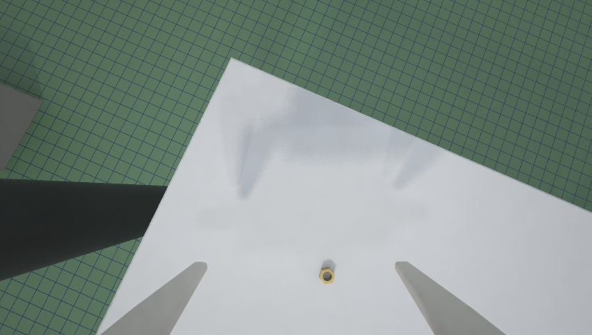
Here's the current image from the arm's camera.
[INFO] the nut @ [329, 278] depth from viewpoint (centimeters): 17.0
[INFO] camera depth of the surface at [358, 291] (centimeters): 17.3
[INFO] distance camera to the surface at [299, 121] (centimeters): 18.4
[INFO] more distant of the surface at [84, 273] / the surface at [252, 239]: surface at [84, 273]
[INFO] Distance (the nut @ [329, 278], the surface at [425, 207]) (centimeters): 8.9
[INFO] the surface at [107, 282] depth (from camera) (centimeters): 103.6
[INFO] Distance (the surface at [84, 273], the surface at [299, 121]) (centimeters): 134.5
